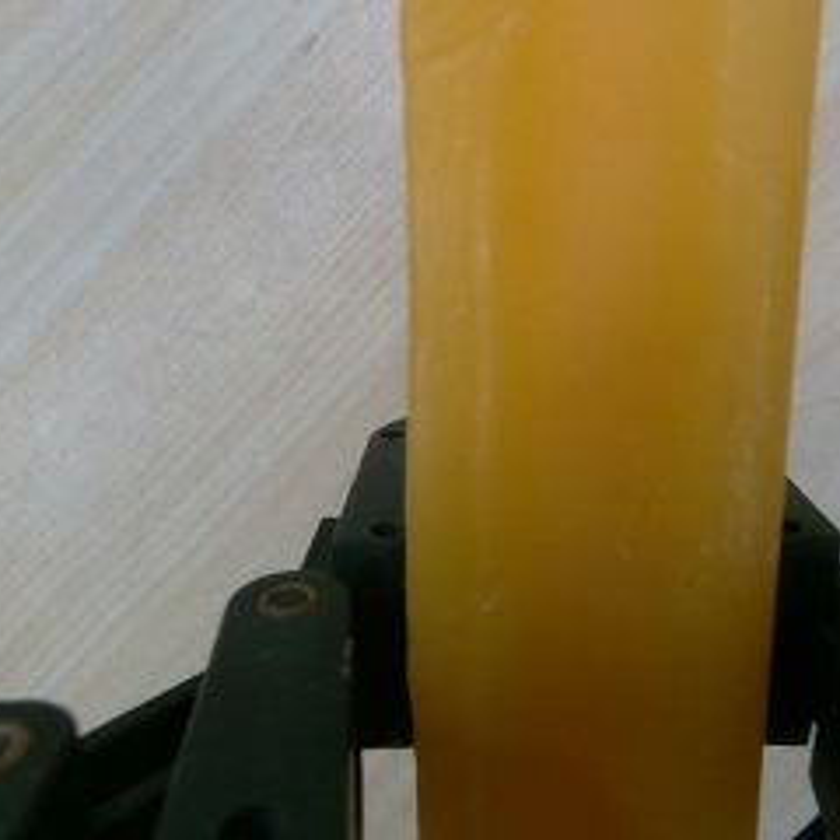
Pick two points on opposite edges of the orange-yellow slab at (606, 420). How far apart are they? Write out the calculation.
Physical span ≈ 3.2 cm
Endpoints: (411, 420), (785, 420)
Span in the image = 785 − 411 = 374 px
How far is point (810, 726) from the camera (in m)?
0.081
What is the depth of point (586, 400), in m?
0.062
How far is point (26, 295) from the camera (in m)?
0.155
